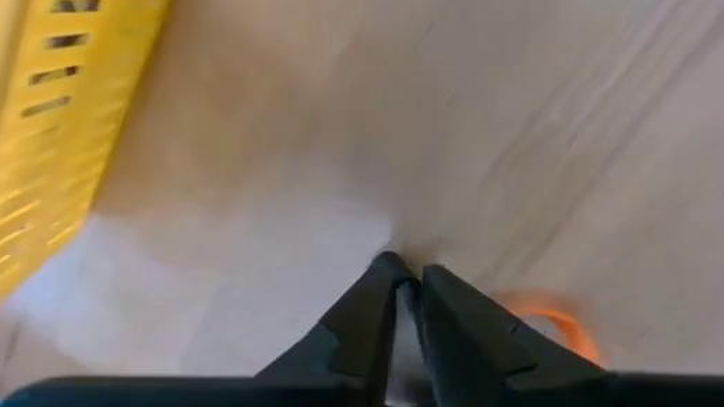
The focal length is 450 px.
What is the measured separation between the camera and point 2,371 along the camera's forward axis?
0.586 ft

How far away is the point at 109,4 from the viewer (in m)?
0.090

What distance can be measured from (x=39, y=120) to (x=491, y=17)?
0.313 feet

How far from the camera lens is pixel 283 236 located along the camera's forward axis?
13.0 cm

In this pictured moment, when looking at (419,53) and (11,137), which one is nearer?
(11,137)

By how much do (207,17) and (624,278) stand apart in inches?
4.89

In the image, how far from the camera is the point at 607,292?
114 millimetres

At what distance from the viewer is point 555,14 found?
0.098 metres

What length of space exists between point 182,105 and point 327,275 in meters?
0.062

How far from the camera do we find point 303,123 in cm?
11.8

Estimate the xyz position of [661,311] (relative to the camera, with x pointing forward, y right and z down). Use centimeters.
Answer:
(11.3, 7.6, 2.8)

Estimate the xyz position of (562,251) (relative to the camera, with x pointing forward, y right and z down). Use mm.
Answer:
(113, 51, 12)

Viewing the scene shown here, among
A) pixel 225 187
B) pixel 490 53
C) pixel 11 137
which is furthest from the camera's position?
pixel 225 187

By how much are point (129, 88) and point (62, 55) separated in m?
0.036

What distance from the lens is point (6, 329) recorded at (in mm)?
170

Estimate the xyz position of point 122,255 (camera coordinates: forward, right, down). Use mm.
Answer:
(146, -77, 17)

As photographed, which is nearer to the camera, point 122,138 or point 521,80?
point 521,80

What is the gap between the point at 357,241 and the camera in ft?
0.412

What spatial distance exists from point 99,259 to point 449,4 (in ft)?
0.433

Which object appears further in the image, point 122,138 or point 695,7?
point 122,138

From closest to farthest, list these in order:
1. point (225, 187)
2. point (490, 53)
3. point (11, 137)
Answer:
1. point (11, 137)
2. point (490, 53)
3. point (225, 187)

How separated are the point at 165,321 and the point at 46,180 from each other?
0.217ft

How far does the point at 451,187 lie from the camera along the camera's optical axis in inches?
4.51
